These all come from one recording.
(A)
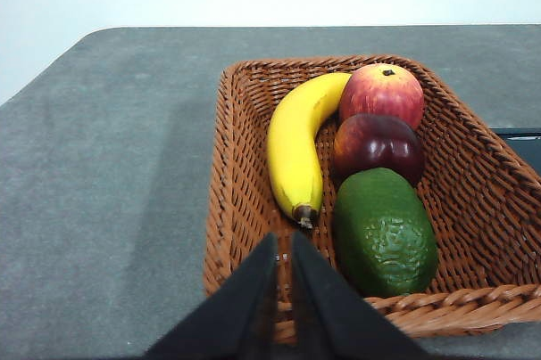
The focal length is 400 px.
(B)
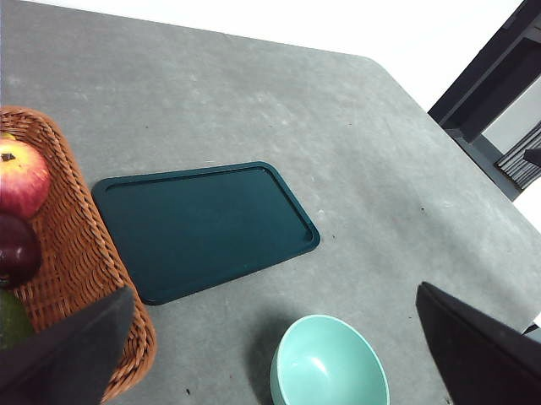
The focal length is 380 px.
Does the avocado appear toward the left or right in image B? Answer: Left
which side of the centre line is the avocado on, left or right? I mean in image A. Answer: Right
